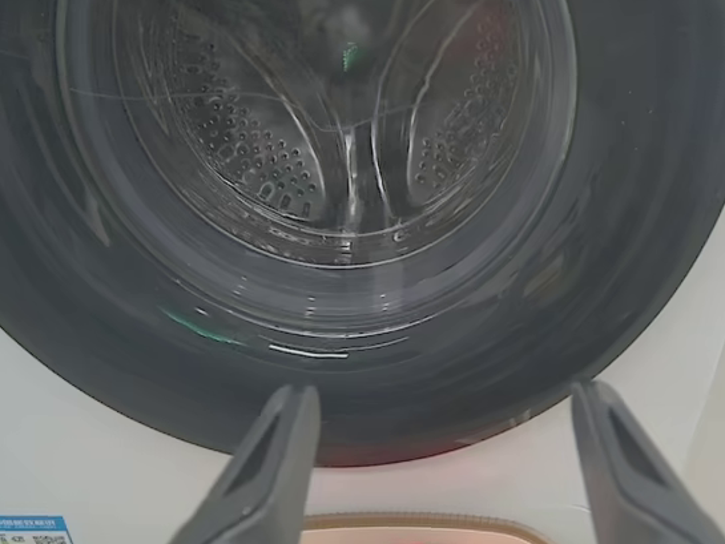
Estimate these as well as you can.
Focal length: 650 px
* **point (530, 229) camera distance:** 40.4 centimetres.
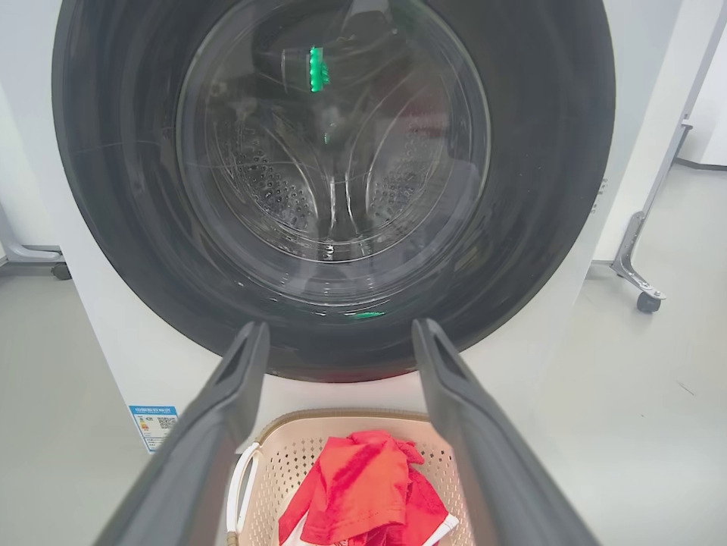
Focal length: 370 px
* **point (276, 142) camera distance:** 38.1 centimetres.
